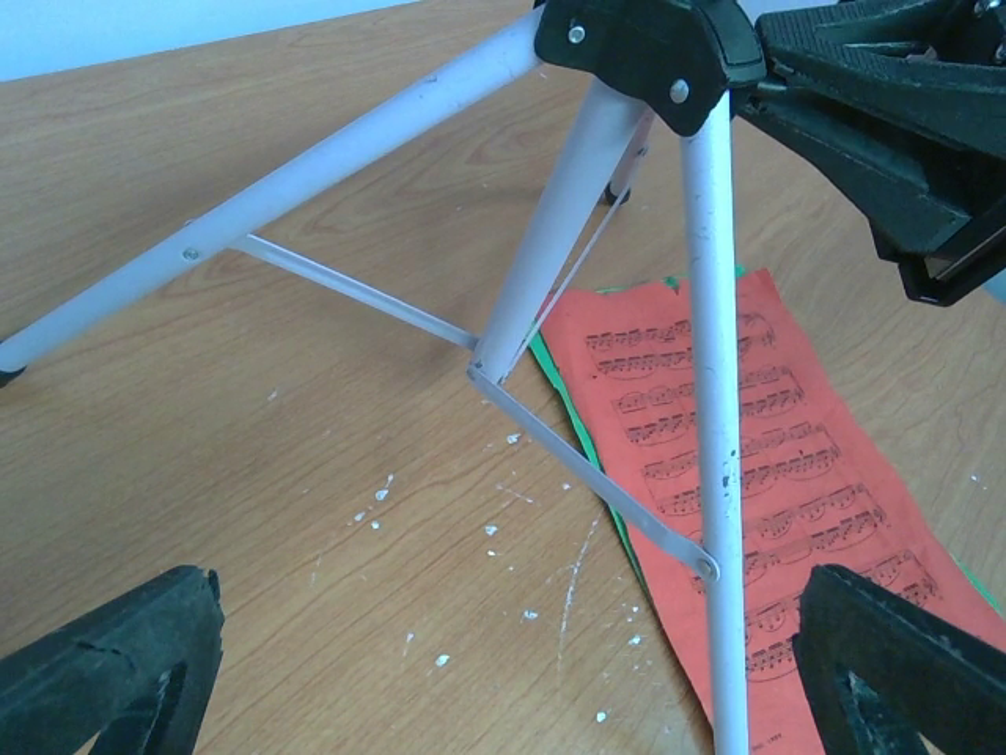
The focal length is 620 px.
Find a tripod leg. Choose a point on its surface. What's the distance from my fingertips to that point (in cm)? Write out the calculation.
Where the fingertips would meet: at (506, 604), depth ≈ 9.5 cm
Tripod leg: at (708, 150), depth ≈ 16.3 cm
Forward = object depth − fingertip depth = 16.3 − 9.5 = 6.8 cm
Right of the fingertips ≈ 5.5 cm
Down from the fingertips ≈ -9.6 cm
Straight-line distance = √(forward² + right² + down²) = √(6.8² + 5.5² + (-9.6)²) = 13.0 cm
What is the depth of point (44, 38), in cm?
39.6
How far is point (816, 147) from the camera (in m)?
0.18
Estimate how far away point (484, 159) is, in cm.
47.2
